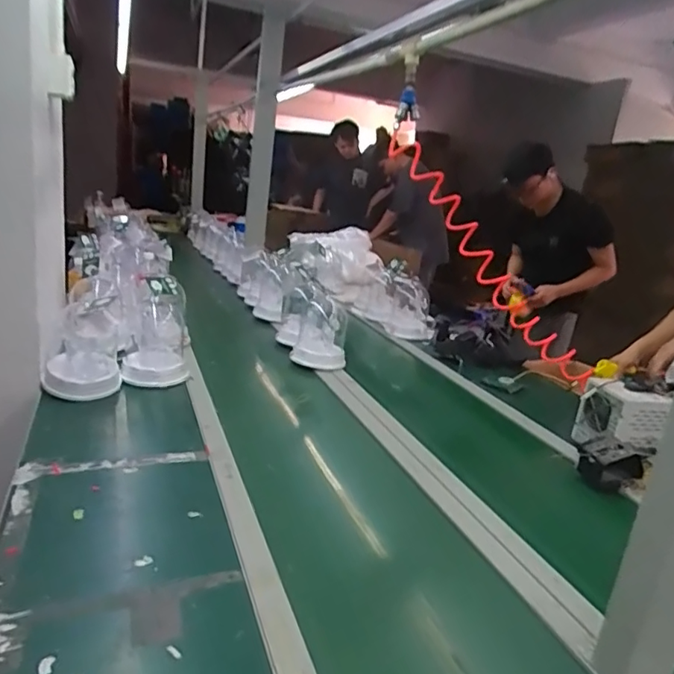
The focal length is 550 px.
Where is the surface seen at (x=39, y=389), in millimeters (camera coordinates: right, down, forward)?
(-631, 112, 1160)

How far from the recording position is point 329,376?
1.481 meters

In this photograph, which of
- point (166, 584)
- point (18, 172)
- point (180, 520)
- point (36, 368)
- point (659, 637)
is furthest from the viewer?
point (36, 368)

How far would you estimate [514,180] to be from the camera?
203.4cm

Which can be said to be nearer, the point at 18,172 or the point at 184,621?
the point at 184,621

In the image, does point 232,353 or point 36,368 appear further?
point 232,353

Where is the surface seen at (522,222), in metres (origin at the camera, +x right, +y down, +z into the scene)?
(0.729, -0.450, 2.149)

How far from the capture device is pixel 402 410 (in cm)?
198.0

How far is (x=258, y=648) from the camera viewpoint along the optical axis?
586 mm

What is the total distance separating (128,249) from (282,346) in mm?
804

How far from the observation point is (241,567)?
0.705 metres

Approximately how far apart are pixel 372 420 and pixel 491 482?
0.994 feet

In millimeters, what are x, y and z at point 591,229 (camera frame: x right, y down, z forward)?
(974, -412, 2090)

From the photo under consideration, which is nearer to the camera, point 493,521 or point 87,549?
point 87,549

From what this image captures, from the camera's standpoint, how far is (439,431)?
6.104 feet

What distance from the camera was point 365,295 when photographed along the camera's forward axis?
7.607ft

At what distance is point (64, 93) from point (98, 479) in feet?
3.092

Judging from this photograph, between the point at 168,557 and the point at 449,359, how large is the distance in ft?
3.810

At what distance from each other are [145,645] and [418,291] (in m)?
1.472

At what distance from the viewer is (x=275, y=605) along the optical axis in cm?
66.1

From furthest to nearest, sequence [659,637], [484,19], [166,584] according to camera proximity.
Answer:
[484,19]
[166,584]
[659,637]

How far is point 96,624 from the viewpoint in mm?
595

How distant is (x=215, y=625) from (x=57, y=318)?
747 mm
